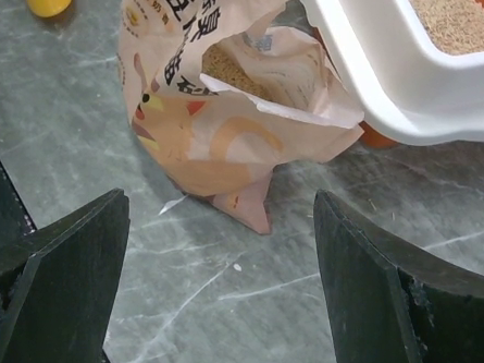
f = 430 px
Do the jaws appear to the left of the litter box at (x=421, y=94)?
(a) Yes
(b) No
(a) Yes
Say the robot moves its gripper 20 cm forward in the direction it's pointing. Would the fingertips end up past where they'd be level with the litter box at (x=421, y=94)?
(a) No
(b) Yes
(b) Yes
